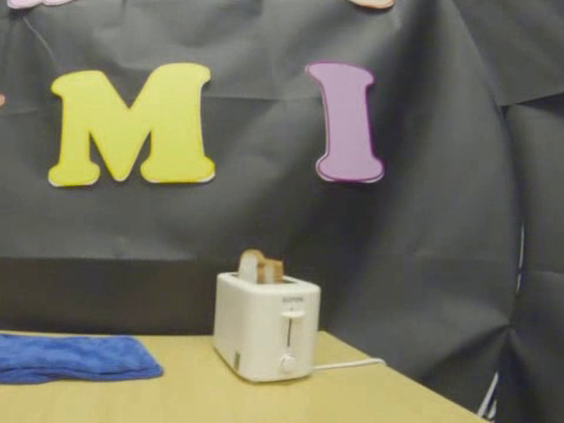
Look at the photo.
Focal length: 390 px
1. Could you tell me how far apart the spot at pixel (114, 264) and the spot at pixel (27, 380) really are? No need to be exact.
34cm
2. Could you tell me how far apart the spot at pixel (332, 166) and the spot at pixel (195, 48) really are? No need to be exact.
41cm
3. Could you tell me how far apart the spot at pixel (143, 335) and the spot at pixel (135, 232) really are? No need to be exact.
24cm
